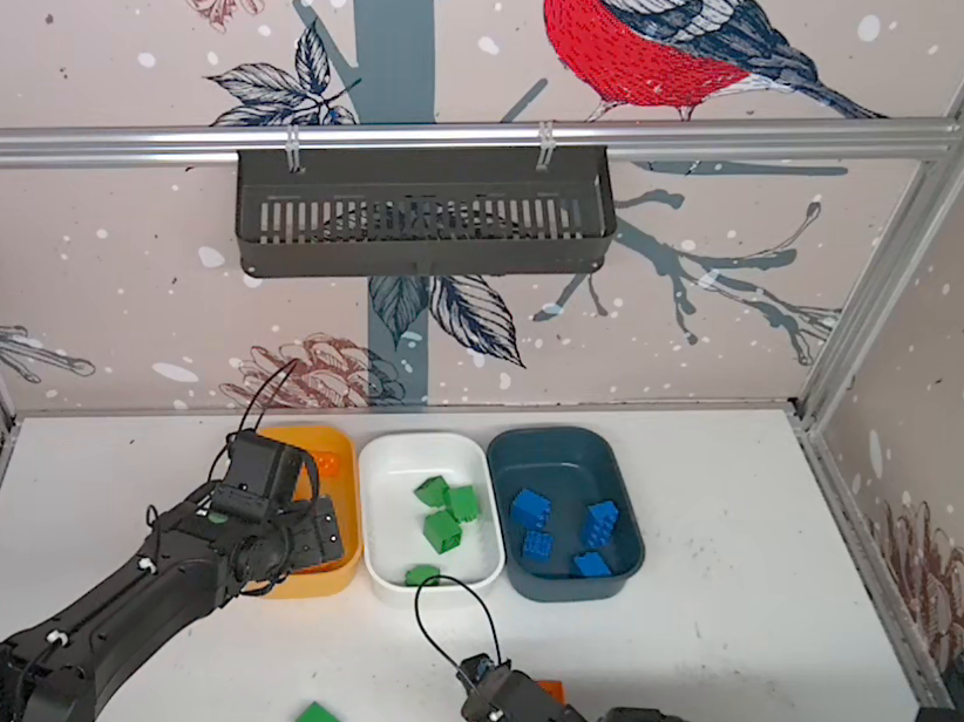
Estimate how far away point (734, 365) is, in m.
1.222
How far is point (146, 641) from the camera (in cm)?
56.2
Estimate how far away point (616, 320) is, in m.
1.172
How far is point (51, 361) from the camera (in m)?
1.210
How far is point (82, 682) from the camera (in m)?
0.489
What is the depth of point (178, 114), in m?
0.958
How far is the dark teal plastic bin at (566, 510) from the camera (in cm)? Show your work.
True span ≈ 17.0 cm
Edge pixels: (498, 523), (634, 498)
Span in the image = √((634 - 498)² + (523 - 498)²) = 138 px
Focal length ≈ 850 px
Depth = focal length · true span / span in the image = 850 · 17.0 / 138 = 104.7 cm
